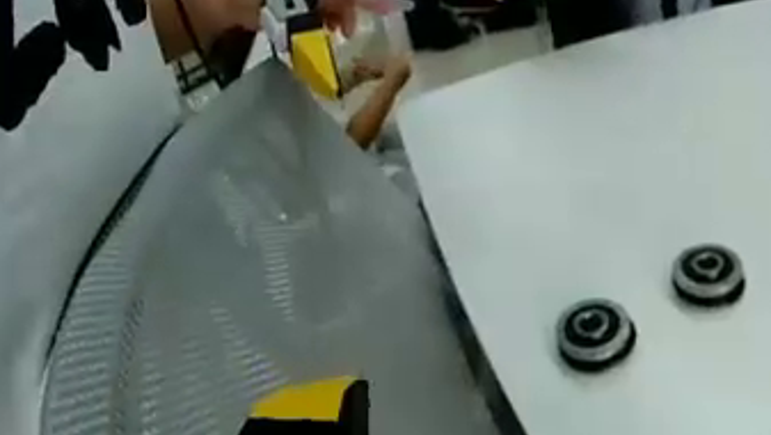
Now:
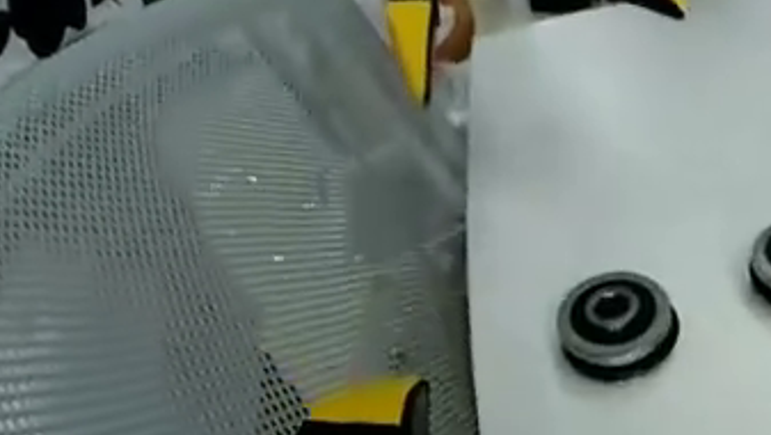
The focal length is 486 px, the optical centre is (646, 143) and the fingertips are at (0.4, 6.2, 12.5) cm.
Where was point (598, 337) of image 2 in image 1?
[584, 343]
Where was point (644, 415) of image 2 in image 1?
[627, 388]
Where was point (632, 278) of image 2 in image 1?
[601, 302]
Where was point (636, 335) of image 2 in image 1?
[610, 339]
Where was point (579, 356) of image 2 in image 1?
[574, 356]
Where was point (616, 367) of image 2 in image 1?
[600, 361]
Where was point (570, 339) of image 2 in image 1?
[566, 346]
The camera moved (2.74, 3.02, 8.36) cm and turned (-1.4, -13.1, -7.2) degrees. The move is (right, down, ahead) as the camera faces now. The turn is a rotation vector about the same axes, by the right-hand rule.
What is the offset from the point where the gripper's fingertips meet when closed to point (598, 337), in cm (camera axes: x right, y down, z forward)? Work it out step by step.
Same point in image 1: (584, 343)
Lens distortion: small
With the camera's turn undone = (584, 343) rotated by (1.4, 13.1, 7.2) degrees = (672, 325)
Shift in x = 672 - 598 = 74 px
Pixels from centre = 672 - 646 = 26 px
Depth = (focal length · move right - pixels from centre · move ahead) / shift = (486 · 2.74 - 26 · 8.36) / 74 = (1331.64 - 217.36) / 74 = 1114.28 / 74 = 15.1 cm
Right of the camera ≈ -1.6 cm
Down from the camera ≈ 6.4 cm
Offset = (right, down, depth) - fingertips = (-1.6, 6.4, 15.1) - (0.4, 6.2, 12.5) = (-2.0, 0.2, 2.6) cm
Between the fingers? no
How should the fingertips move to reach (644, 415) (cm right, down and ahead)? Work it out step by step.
Same point in image 1: (627, 388)
Lens distortion: too large to triangulate
Depth ≈ 13.9 cm
Right of the camera ≈ -0.1 cm
Down from the camera ≈ 8.8 cm
Offset = (right, down, depth) - fingertips = (-0.1, 8.8, 13.9) - (0.4, 6.2, 12.5) = (-0.5, 2.6, 1.4) cm
Between the fingers? no
